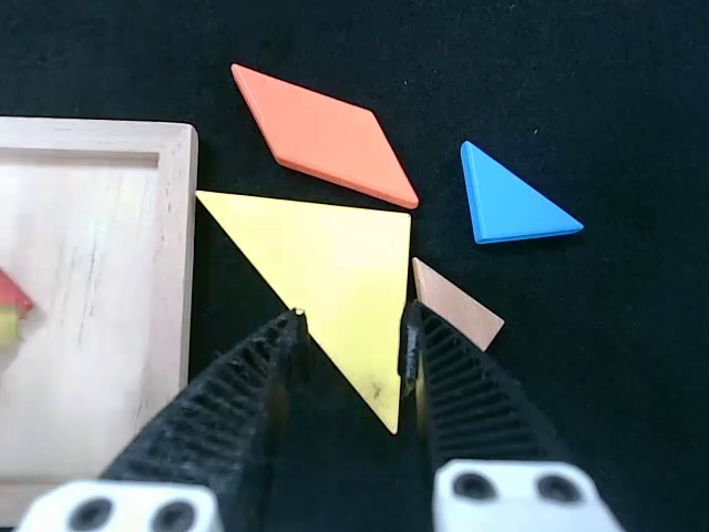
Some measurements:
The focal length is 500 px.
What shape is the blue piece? The blue piece is a triangle.
Tell me the distance between the camera and the large yellow triangle seen at (334, 272). Give it in inches. 6.3 inches.
How far is the spot at (337, 201) from me, looking through this camera in inches? 6.7 inches.
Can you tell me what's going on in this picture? A gripper with dark ribbed fingers is positioned over flat, colorful geometric pieces on a black surface, with part of a light wooden tray at the left.
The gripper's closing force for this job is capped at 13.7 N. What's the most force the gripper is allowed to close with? The closing force is capped at 13.7 N.
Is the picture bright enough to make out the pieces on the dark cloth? Yes, they're brightly lit.
